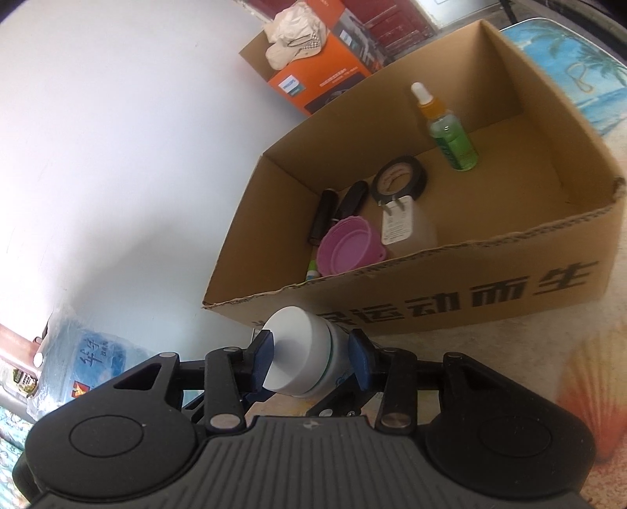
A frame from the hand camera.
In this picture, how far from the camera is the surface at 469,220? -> 221 mm
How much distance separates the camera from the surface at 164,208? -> 826 mm
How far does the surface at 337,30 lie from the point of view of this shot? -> 888 mm
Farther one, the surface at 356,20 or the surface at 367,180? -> the surface at 356,20
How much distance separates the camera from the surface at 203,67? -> 1016 mm
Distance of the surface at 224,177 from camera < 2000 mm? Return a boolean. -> true
